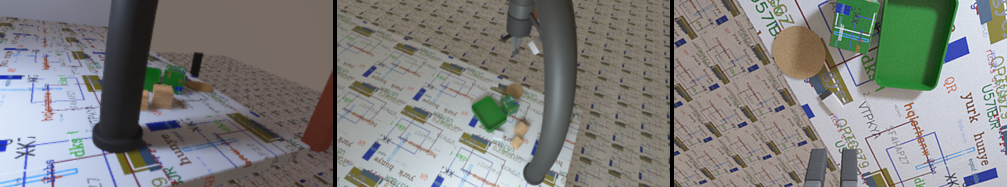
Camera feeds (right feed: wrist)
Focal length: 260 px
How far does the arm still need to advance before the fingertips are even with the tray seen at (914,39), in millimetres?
349 mm
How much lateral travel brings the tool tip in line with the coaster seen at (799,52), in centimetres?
Left 8.7 cm
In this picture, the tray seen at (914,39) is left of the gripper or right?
Right
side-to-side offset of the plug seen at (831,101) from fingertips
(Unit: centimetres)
Left 3.4 cm
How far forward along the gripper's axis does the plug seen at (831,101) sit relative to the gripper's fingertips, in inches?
13.4 in
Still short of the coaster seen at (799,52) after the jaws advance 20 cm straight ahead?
Yes
